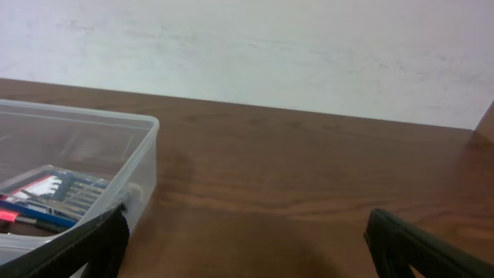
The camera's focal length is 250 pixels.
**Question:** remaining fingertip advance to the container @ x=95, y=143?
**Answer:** Roughly 228mm.

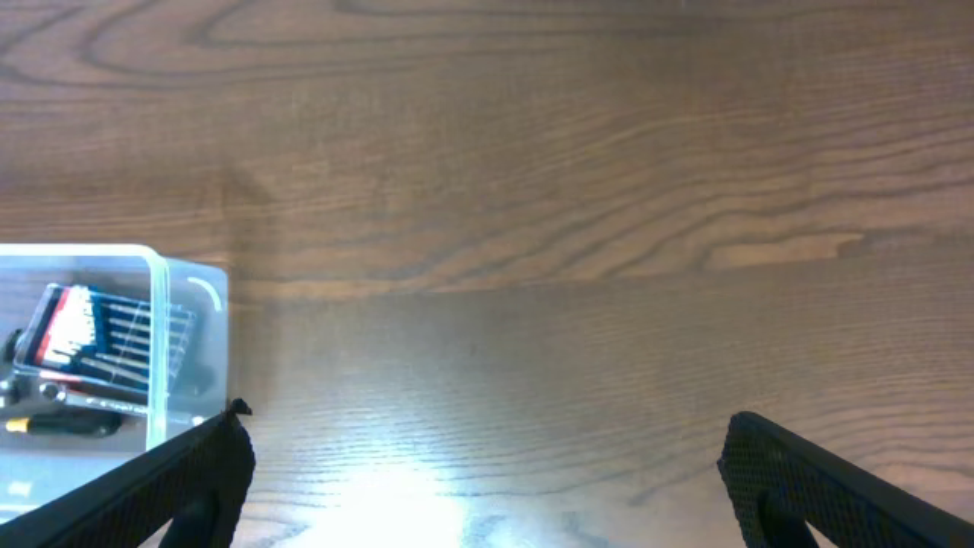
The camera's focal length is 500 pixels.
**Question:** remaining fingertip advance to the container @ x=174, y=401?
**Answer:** Roughly 210mm.

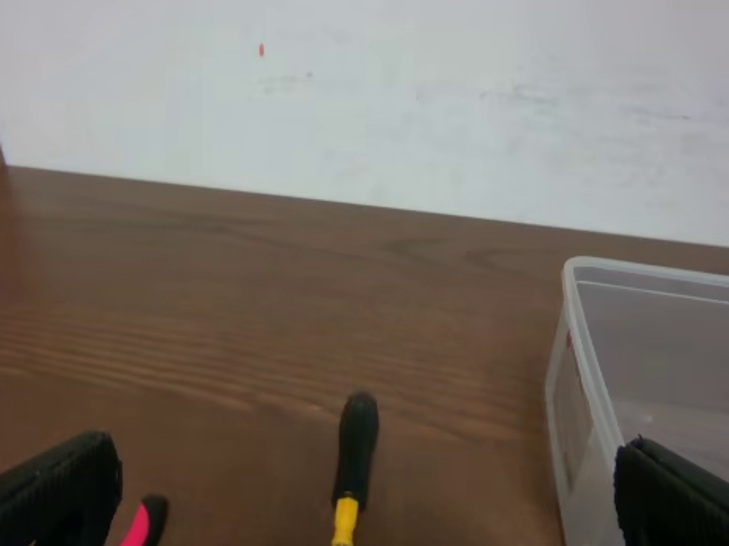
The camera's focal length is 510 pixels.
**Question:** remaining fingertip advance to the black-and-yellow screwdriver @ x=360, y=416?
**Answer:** Roughly 180mm.

